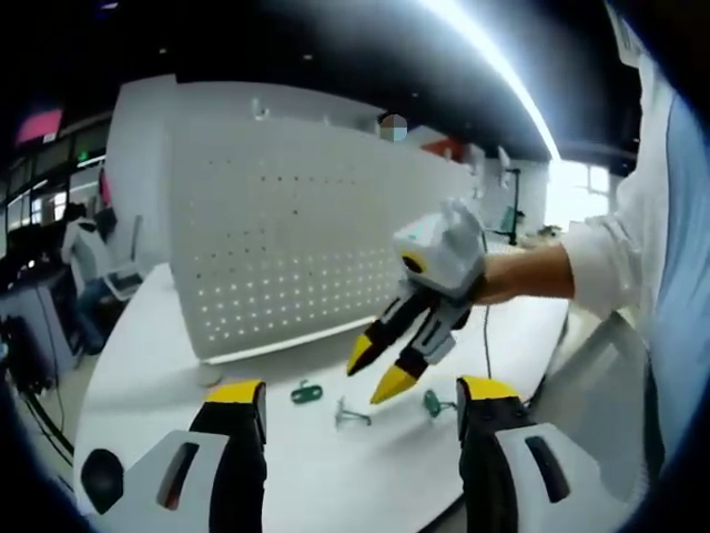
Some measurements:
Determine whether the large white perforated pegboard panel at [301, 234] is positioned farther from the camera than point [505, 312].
no
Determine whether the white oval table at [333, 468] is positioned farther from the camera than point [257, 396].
yes
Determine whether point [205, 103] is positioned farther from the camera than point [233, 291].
yes
